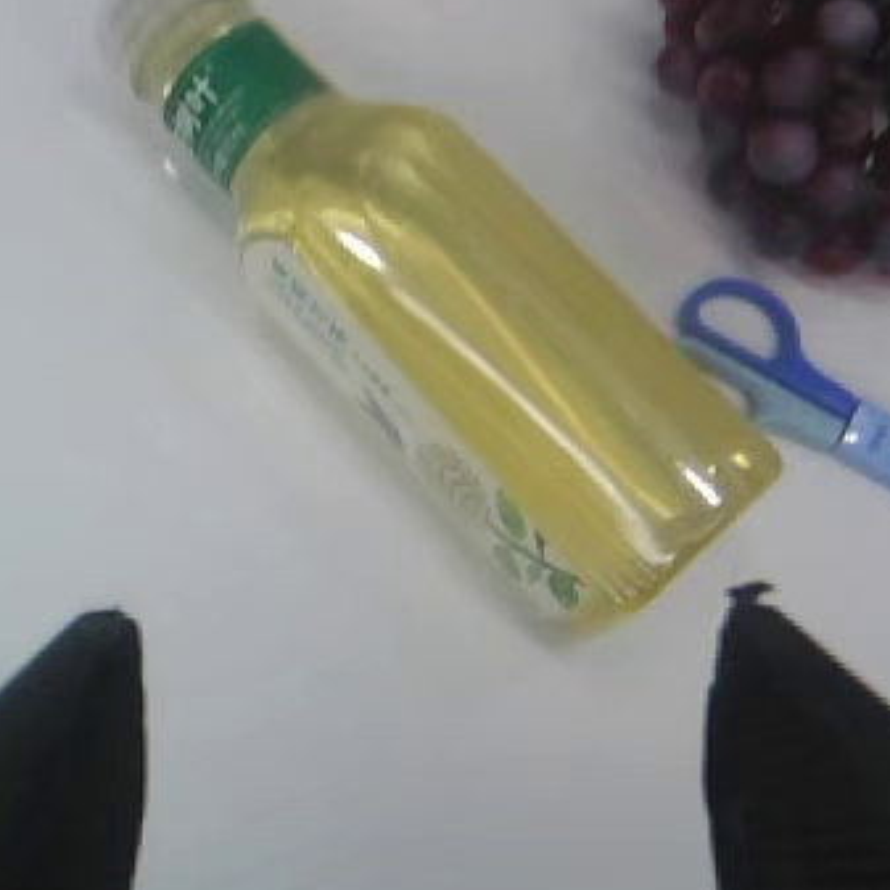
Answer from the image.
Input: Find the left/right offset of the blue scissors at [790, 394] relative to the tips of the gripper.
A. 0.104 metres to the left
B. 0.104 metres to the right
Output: B.
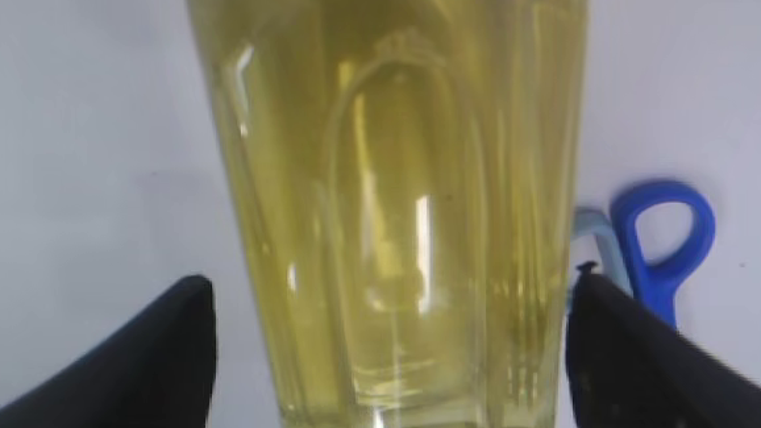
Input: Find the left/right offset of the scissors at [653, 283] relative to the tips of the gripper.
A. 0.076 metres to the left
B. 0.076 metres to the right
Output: B.
